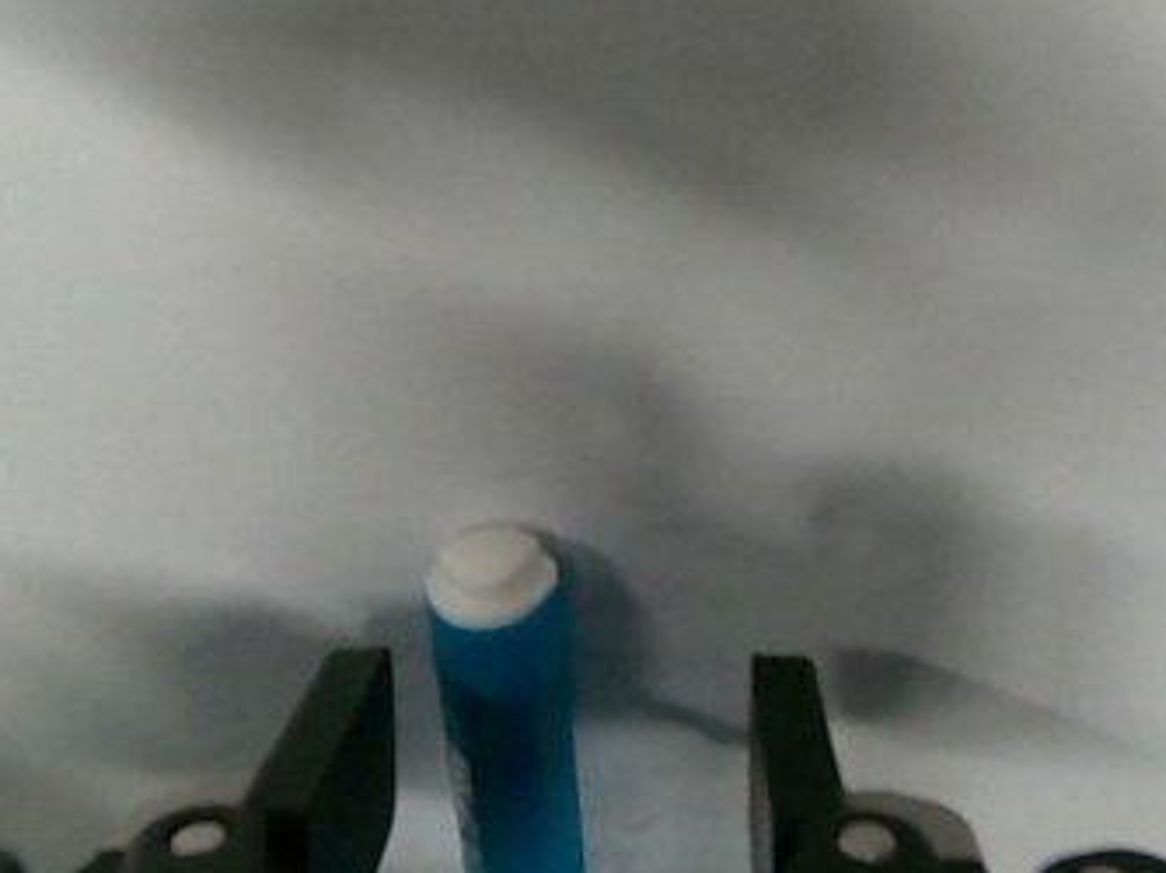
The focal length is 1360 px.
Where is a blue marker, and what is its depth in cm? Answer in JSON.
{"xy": [500, 637], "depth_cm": 15.2}
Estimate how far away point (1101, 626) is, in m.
0.17
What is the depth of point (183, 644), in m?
0.17
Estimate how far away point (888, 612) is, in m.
0.17
